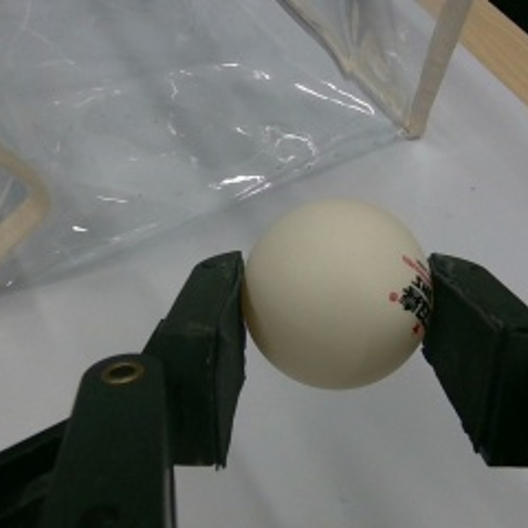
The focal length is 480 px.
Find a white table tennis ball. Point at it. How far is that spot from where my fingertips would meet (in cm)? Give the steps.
Where the fingertips would meet: pixel (333, 291), depth ≈ 11.2 cm
White table tennis ball: pixel (337, 293), depth ≈ 7.7 cm
Forward = object depth - fingertip depth = 7.7 - 11.2 = -3.5 cm
Right of the fingertips ≈ -0.2 cm
Down from the fingertips ≈ -0.2 cm
Total distance = sqrt(forward^2 + right^2 + down^2) = sqrt((-3.5)^2 + (-0.2)^2 + (-0.2)^2) = 3.5 cm
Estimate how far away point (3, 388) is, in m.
0.17
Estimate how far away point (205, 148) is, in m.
0.25
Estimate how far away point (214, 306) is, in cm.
7.8
